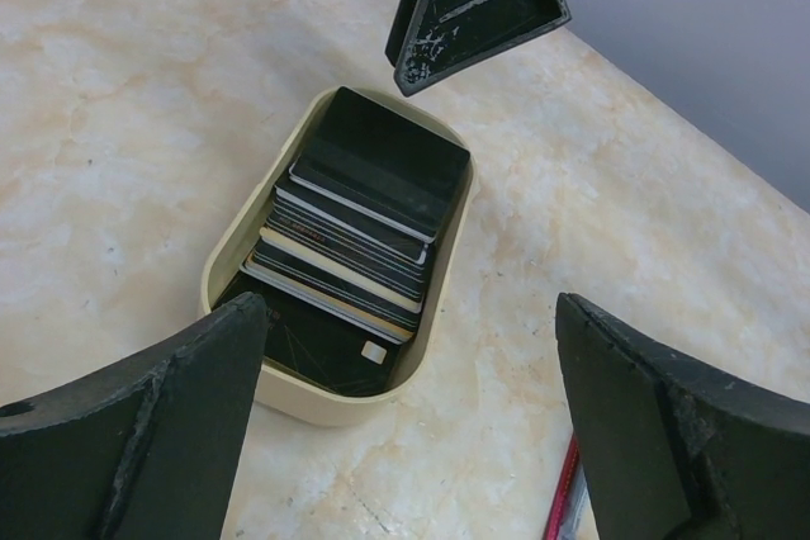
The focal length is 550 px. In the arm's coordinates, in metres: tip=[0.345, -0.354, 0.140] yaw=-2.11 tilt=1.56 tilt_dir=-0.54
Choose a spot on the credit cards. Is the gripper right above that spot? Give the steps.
Credit cards: pixel (356, 237)
Going straight down, the gripper lands at: (318, 450)
Error right in the image ~ 0.005 m
Error up in the image ~ 0.099 m
Image right, in the arm's axes = (cos(yaw), sin(yaw)) = (cos(-2.11), sin(-2.11)) = (-0.513, -0.858)
Image up, in the arm's axes = (-sin(yaw), cos(yaw)) = (0.858, -0.513)
Move = error right * image right + error up * image up = 0.005 * (-0.513, -0.858) + 0.099 * (0.858, -0.513) = (0.082, -0.055) m
Target = tip + move = (0.345, -0.354) + (0.082, -0.055) = (0.427, -0.409) m
Length of the move = sqrt(0.082**2 + (-0.055)**2) = 0.099 m
Lined up (within 0.02 m)? 0.099 >= 0.02, so no
